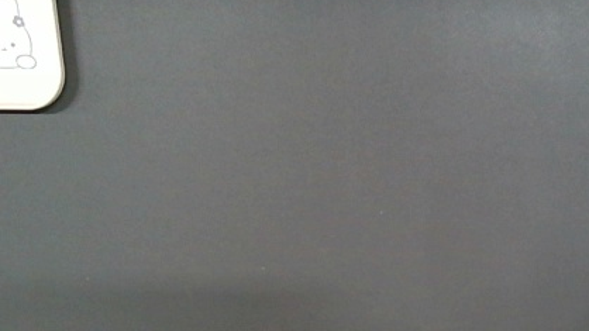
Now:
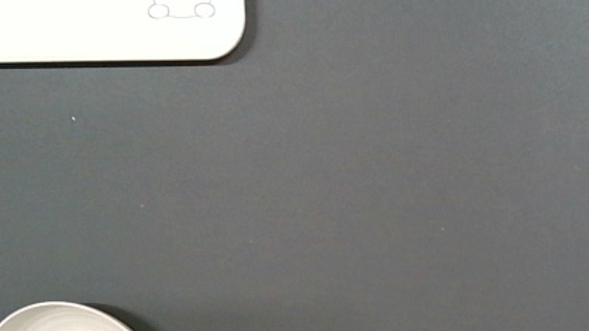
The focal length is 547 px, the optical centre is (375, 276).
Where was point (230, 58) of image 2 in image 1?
[55, 107]
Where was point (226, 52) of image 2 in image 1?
[49, 102]
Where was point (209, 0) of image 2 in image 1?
[29, 53]
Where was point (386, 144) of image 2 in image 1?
[206, 189]
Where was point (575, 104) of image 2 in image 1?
[377, 154]
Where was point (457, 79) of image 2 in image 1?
[267, 130]
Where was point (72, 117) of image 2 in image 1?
out of view
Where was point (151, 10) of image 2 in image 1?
out of view
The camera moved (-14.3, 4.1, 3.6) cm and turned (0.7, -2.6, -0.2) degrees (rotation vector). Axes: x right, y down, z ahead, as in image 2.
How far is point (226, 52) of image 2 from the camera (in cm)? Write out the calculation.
In image 1: (49, 102)
Lens distortion: small
Corrected for the turn = (49, 102) rotated by (-0.7, 2.6, 0.2) degrees = (83, 113)
Parallax in x = 83 - 226 = -143 px
Pixels from centre = 83 - 375 = -292 px
Depth = (focal length · move right - pixels from centre · move ahead) / parallax = (547 · (-14.3) - (-292) · 3.6) / (-143) = (-7822.1 - (-1051.2)) / (-143) = -6770.9 / (-143) = 47.3 cm
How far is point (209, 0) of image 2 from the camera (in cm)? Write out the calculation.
In image 1: (29, 53)
Lens distortion: small
Corrected for the turn = (29, 53) rotated by (-0.7, 2.6, 0.2) degrees = (65, 65)
Parallax in x = 65 - 209 = -144 px
Pixels from centre = 65 - 375 = -310 px
Depth = (focal length · move right - pixels from centre · move ahead) / parallax = (547 · (-14.3) - (-310) · 3.6) / (-144) = (-7822.1 - (-1116)) / (-144) = -6706.1 / (-144) = 46.6 cm
